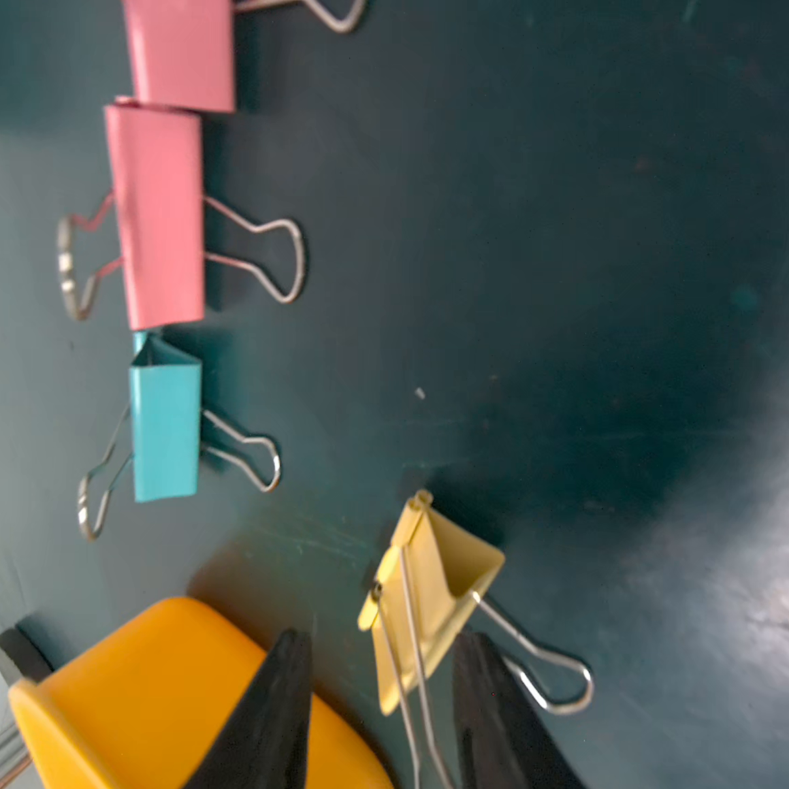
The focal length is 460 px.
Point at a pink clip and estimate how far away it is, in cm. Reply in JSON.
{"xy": [178, 32], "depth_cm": 9.8}
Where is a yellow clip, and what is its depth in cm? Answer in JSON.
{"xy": [455, 563], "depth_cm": 10.5}
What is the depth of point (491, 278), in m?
0.09
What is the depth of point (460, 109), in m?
0.09
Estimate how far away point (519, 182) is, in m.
0.08
